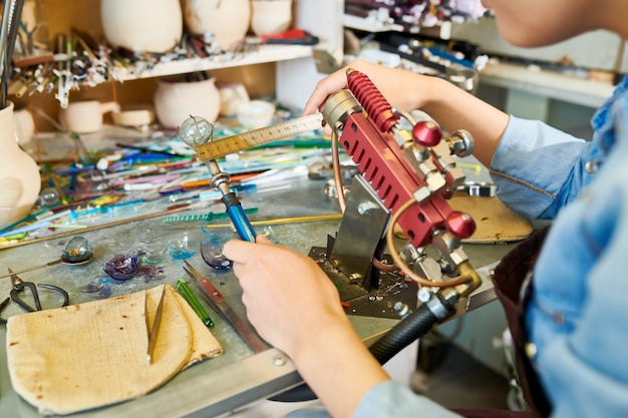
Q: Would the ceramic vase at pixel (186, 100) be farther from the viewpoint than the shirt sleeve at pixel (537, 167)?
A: Yes.
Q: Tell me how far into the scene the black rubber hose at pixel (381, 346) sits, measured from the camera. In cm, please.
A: About 86.7 centimetres.
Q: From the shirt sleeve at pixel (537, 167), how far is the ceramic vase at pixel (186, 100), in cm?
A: About 54.6 centimetres.
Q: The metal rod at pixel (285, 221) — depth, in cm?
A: About 109.5 centimetres.
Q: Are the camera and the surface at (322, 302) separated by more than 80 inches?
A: No.
